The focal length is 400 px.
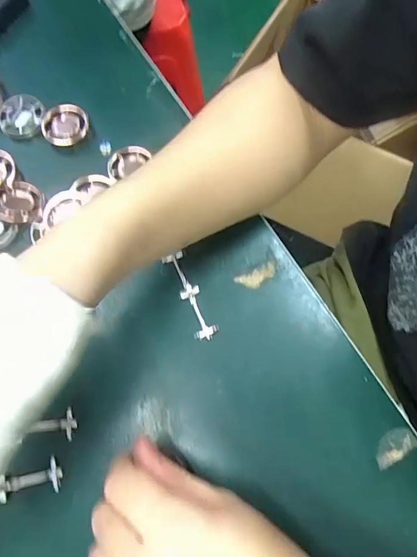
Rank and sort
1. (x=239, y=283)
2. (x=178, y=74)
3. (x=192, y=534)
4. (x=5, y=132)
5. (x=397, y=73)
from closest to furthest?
(x=192, y=534) < (x=397, y=73) < (x=239, y=283) < (x=5, y=132) < (x=178, y=74)

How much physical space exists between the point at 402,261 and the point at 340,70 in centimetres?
15.9

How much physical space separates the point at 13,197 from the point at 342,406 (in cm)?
28.9

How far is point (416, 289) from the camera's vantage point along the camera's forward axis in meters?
0.32

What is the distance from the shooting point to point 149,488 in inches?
7.39

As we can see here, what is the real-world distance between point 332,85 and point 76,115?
211 mm

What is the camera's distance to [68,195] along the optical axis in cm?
30.6

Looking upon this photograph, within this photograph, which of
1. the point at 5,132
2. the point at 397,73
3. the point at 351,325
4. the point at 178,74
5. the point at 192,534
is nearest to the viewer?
the point at 192,534

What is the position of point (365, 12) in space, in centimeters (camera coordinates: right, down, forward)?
(8.8, -14.9, 22.7)

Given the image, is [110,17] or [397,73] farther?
[110,17]

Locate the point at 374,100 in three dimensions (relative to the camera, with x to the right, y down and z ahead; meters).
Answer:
(0.109, -0.116, 0.263)

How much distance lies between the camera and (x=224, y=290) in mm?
297

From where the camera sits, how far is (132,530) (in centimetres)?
17.5

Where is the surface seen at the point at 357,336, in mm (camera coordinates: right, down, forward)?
(148, 58, 397)

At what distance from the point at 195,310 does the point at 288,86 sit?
173mm

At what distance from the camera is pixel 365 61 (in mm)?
240

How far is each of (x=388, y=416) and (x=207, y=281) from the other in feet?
0.51

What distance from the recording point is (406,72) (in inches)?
9.54

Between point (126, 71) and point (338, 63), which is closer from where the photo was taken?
point (338, 63)

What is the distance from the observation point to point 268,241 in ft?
1.03

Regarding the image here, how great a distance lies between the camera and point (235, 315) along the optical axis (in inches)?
11.46

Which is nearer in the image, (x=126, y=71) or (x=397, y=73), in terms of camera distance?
(x=397, y=73)

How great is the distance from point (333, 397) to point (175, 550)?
148 mm
